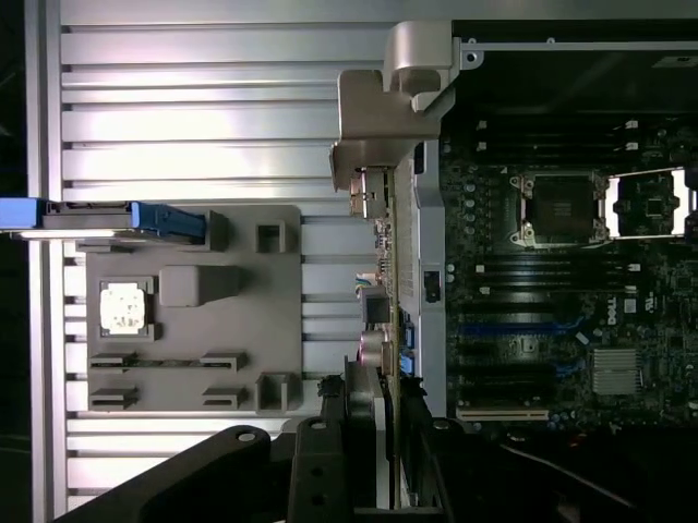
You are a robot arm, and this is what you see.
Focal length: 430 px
Distance of point [65, 230] relative to point [112, 177] in cm? -> around 17.8 centimeters
Check whether point [65, 230] lies at a greater depth than point [657, 149]. Write 1 for yes and 0 for no. -> 0
Determine whether point [112, 177] is positioned at a distance of less than 77 centimeters from the camera. Write 1 for yes and 0 for no. -> 1
Measure point [41, 144] to point [657, 149], straight line. [cm] -> around 61.7 centimeters
please estimate depth for point [121, 372]
[cm] -> around 40.7 centimeters
Tell me how far into the scene point [41, 144] sits, measured from the camera. [cm] -> around 43.7 centimeters
How much extra distance from the camera does point [41, 301] have compared with point [352, 377] in cm? -> around 29.1 centimeters
